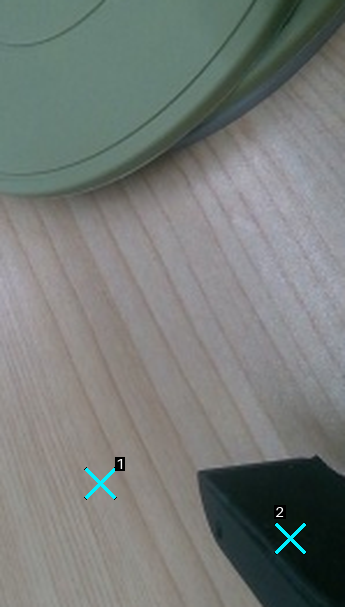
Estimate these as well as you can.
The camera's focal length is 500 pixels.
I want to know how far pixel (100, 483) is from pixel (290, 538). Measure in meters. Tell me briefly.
Close to 0.081 m.
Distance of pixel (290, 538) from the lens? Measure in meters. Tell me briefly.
It's roughly 0.068 m from the lens.
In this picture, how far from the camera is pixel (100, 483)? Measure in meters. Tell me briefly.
That's 0.139 m.
